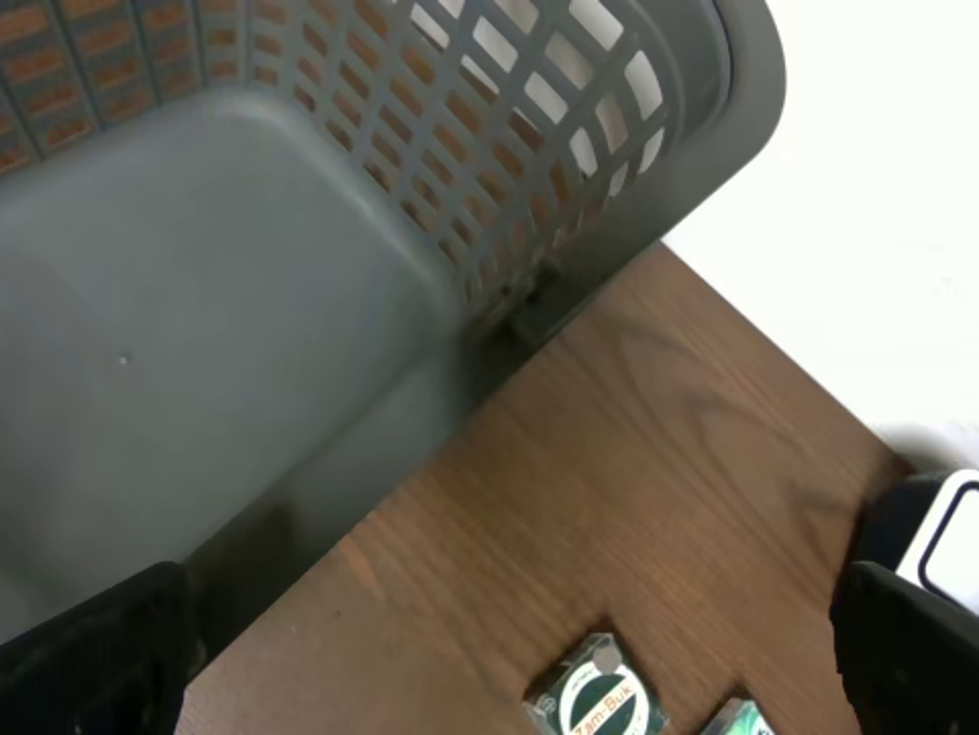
**Question:** I need to center on the grey basket at [239, 217]. Shift left or right? Reply in plain English.
**Answer:** Easy: left.

**Question:** How far forward is the grey basket at [239, 217], measured from the fingertips along where the gripper points in millimeters? Reply in plain English.
**Answer:** The grey basket at [239, 217]: 319 millimeters.

